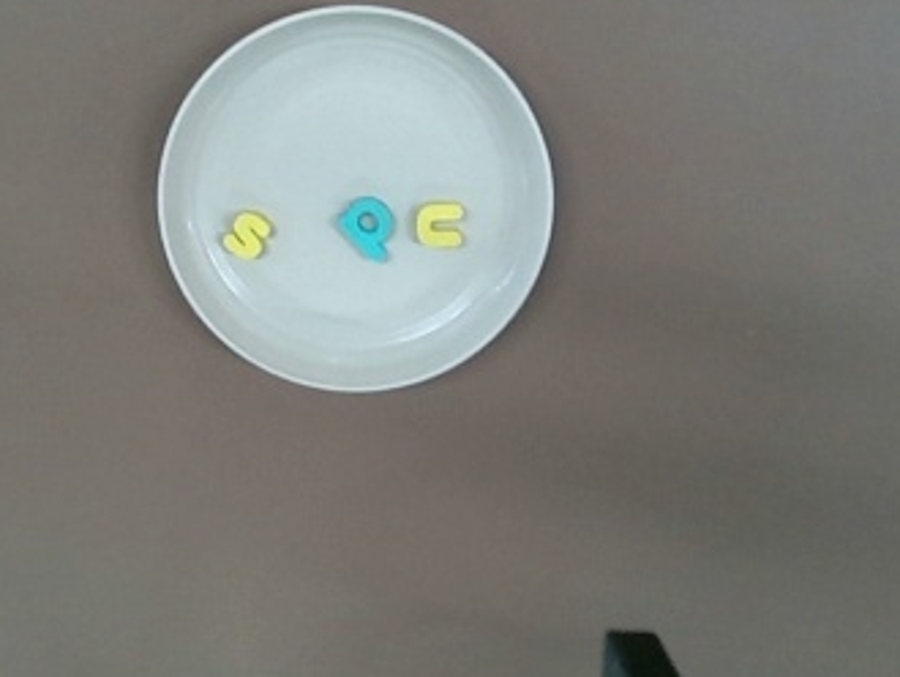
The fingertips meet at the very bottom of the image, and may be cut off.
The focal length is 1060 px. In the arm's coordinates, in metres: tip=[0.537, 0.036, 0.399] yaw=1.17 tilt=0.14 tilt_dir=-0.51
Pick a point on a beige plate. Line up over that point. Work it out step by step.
Beige plate: at (358, 195)
Spot straight below the gripper: (354, 189)
Offset right in the picture ~ 0.002 m
Offset up in the picture ~ -0.003 m
Picture right, in the arm's axes = (cos(yaw), sin(yaw)) = (cos(1.17), sin(1.17)) = (0.390, 0.921)
Picture up, in the arm's axes = (-sin(yaw), cos(yaw)) = (-0.921, 0.390)
Move = offset right * picture right + offset up * picture up = 0.002 * (0.390, 0.921) + (-0.003) * (-0.921, 0.390) = (0.004, 0.001) m
Goal = tip + move = (0.537, 0.036) + (0.004, 0.001) = (0.541, 0.037) m
Length of the move = sqrt(0.004**2 + 0.001**2) = 0.004 m
Lined up to begin with (within 0.02 m)? 0.004 < 0.02, so yes
